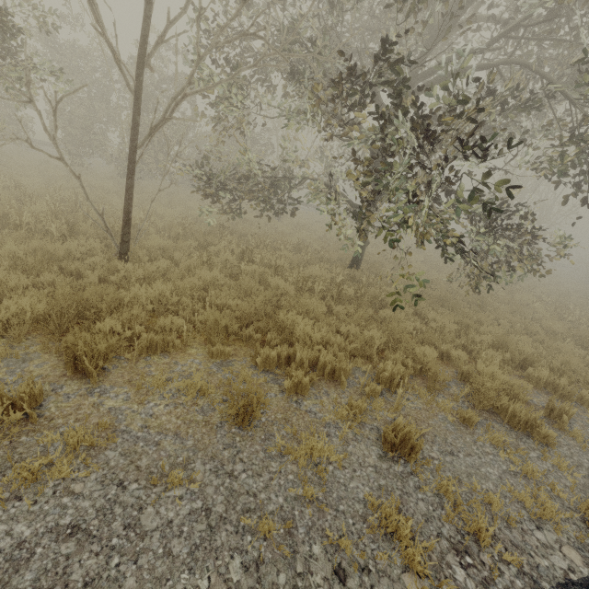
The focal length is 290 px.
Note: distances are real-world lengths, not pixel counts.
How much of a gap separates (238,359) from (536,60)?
34.0 ft

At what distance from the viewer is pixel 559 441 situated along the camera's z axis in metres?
4.87

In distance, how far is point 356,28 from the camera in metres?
10.2

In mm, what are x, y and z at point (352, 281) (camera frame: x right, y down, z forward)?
(2003, -457, 10094)

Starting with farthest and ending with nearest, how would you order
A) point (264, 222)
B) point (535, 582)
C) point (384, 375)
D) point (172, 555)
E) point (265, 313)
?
point (264, 222), point (265, 313), point (384, 375), point (535, 582), point (172, 555)

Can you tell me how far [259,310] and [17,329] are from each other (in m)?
3.63

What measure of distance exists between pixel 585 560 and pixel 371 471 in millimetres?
2267

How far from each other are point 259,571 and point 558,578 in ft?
9.50

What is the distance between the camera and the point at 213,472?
9.75ft

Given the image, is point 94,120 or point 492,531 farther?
point 94,120

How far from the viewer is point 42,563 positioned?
208cm

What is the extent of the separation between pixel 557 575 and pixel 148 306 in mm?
6075

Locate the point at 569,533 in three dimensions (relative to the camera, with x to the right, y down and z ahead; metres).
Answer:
(3.10, 2.70, 3.33)

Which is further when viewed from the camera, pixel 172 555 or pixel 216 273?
pixel 216 273

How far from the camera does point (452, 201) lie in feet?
15.3

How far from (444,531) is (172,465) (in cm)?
283

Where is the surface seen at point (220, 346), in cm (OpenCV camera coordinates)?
(-117, 82, 466)

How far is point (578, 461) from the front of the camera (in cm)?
452

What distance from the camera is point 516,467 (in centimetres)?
409

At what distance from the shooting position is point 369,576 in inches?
97.2

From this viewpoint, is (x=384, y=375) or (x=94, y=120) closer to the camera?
(x=384, y=375)

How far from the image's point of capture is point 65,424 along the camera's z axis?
299cm

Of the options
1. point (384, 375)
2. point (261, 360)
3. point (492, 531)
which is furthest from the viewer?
point (384, 375)
